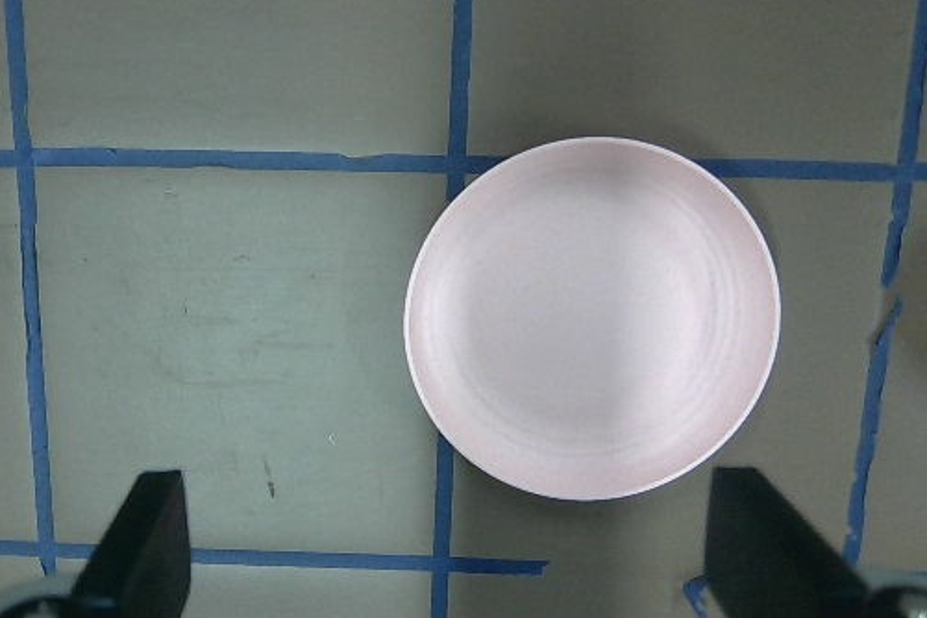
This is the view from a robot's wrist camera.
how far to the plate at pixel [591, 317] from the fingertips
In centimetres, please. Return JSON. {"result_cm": 34.0}
